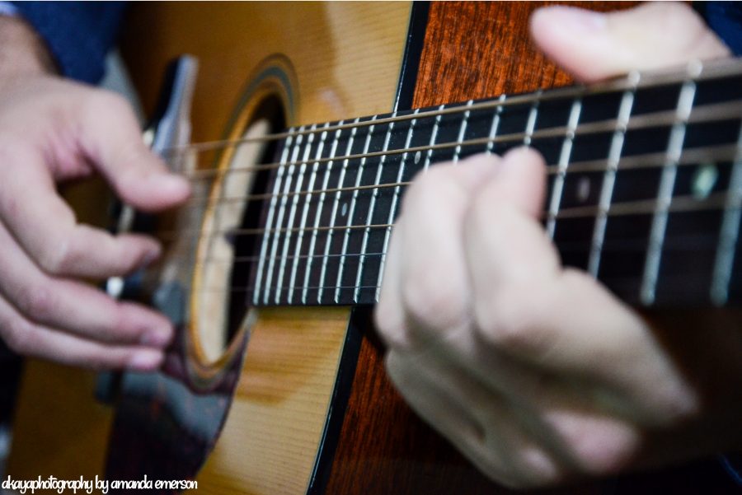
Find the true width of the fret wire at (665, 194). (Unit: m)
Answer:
0.003 meters
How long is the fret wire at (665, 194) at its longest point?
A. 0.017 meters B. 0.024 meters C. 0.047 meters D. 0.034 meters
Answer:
C
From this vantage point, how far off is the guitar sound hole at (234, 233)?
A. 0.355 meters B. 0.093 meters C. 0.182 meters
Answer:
A
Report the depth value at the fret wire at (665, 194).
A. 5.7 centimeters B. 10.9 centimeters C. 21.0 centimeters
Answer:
C
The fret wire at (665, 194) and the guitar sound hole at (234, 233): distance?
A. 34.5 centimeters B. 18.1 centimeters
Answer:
B
